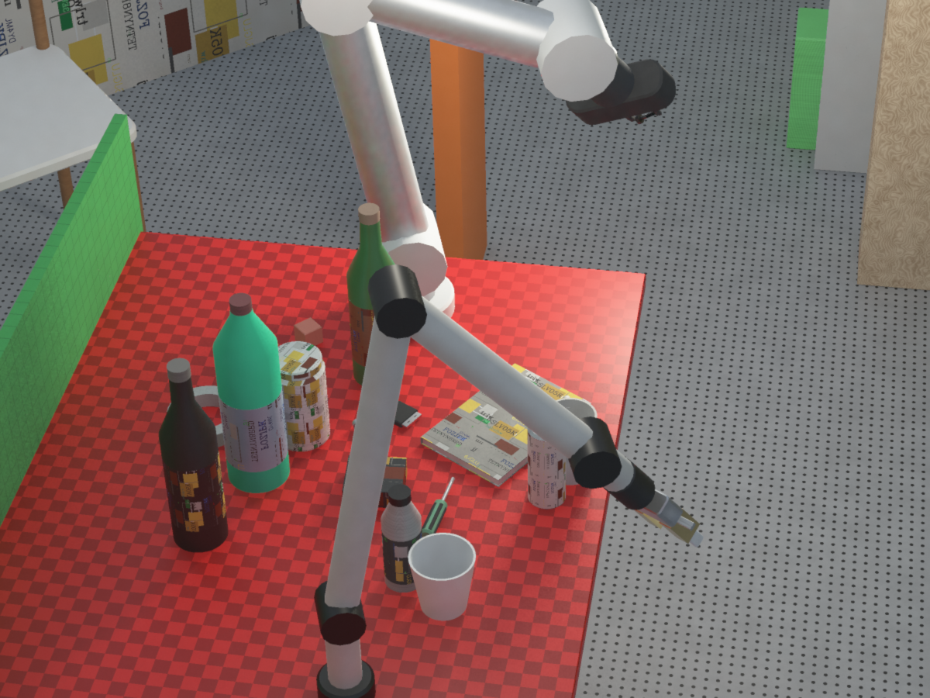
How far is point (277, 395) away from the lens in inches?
118.54

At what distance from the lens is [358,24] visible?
301.3cm

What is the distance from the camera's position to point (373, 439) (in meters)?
2.508

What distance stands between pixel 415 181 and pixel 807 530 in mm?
1233

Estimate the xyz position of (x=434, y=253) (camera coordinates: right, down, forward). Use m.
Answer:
(-0.046, -0.143, 3.278)

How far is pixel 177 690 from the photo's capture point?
2810 mm

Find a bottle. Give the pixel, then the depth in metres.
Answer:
(191, 467), 2.905 metres

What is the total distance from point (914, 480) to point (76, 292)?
5.636ft

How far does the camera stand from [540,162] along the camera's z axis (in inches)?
197.65

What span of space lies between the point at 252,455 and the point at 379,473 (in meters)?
0.538

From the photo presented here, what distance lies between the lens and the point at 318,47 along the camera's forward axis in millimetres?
5428

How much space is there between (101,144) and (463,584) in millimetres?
994

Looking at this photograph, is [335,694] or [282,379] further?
[282,379]

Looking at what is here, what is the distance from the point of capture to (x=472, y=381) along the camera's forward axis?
2.443 m

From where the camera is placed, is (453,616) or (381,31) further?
(381,31)

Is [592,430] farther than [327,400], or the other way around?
[327,400]

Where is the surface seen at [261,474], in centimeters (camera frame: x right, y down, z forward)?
(-28.4, 17.5, 307.2)

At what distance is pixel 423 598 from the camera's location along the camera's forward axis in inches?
113.17
